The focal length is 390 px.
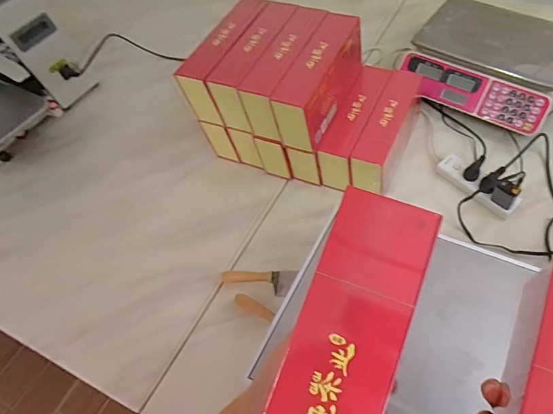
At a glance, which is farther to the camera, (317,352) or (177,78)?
(177,78)

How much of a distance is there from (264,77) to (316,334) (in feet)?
1.870

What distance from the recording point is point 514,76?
0.778 m

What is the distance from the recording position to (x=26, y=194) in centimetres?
113.6

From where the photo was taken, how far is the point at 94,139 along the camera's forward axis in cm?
125.6

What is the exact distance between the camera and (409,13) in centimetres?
106.9

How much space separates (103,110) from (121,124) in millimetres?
68

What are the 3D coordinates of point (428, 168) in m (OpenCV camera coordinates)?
(0.332, -0.085, 0.800)

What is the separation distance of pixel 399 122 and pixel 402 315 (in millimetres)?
592

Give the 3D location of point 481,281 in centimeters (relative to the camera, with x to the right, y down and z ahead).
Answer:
(28.5, 10.3, 49.9)

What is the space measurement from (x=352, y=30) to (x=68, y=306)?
0.770 meters

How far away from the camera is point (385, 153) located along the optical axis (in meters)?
0.721

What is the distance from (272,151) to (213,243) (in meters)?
0.259

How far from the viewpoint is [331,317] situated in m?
0.237

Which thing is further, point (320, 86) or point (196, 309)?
point (196, 309)

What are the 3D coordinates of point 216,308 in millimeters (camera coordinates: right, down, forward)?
(-106, 192, 759)

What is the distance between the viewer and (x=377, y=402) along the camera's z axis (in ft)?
0.709

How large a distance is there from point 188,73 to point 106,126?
60.6cm

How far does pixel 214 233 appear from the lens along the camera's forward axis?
3.086ft

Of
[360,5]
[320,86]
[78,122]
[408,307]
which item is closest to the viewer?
[408,307]

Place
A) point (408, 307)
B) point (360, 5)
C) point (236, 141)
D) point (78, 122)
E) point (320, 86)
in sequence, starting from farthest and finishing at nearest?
point (360, 5) → point (78, 122) → point (236, 141) → point (320, 86) → point (408, 307)

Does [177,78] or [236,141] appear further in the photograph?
[236,141]

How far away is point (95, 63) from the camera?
115.6 cm
